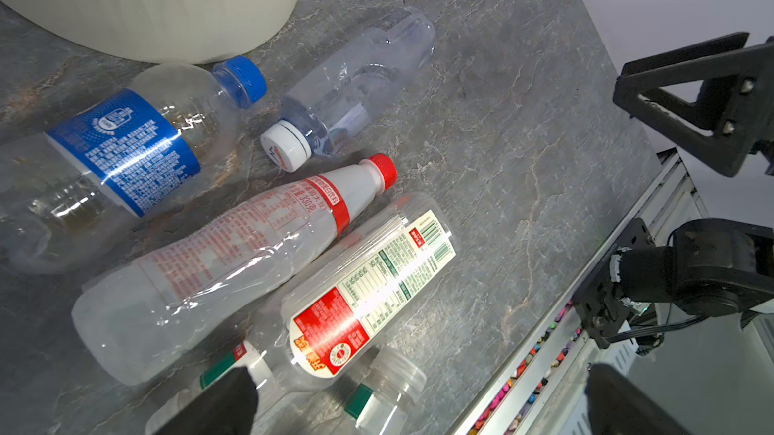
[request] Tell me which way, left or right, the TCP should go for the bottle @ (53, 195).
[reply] left
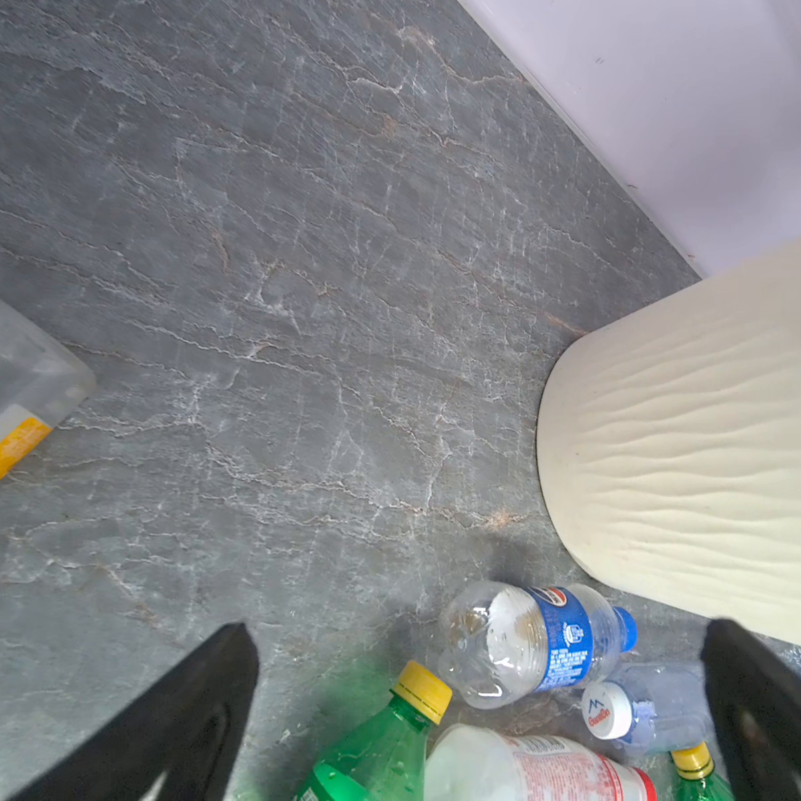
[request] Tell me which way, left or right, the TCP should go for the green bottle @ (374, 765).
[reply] left
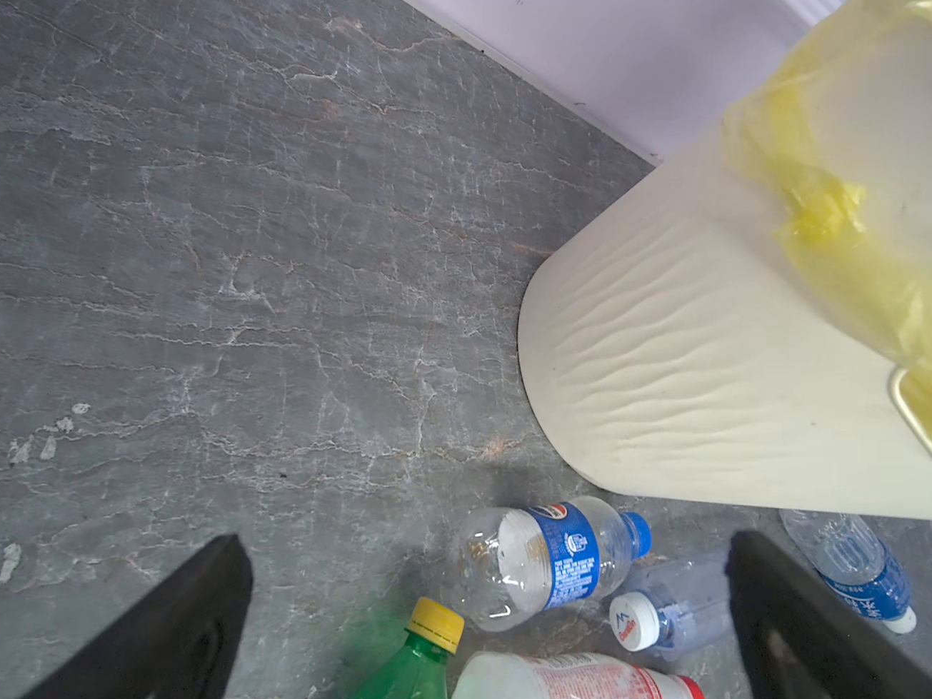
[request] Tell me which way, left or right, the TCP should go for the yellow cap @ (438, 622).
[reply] left
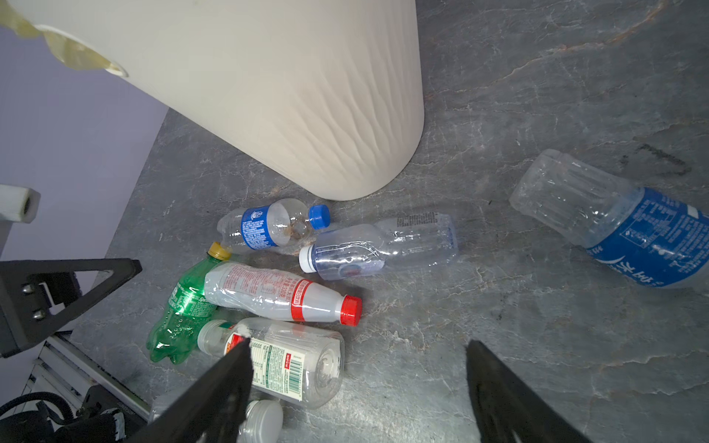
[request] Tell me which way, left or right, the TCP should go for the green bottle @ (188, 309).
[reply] left
